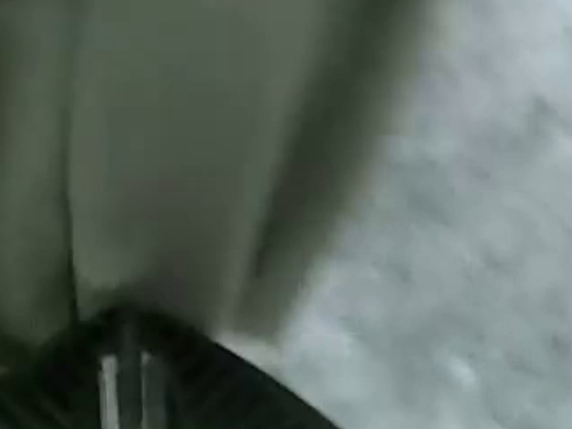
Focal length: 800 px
What is the depth value of the surface at <482, 397>? [millimeters] Roughly is fine. Answer: 154 mm
What is the depth value of the dark green shirt @ <65, 86>? [millimeters] Roughly is fine. Answer: 118 mm
What is the depth value of the surface at <216, 219>? [millimeters] Roughly is fine. Answer: 127 mm
What is the depth value of the surface at <498, 362>? [millimeters] Roughly is fine. Answer: 151 mm
What is the depth value of the surface at <439, 15>? [millimeters] Roughly is fine. Answer: 122 mm
What is the depth value of the surface at <73, 175>? [millimeters] Roughly is fine. Answer: 125 mm
How far away does the surface at <214, 187> sit from the point where this was shot? [millimeters] Roughly is fine. Answer: 126 mm
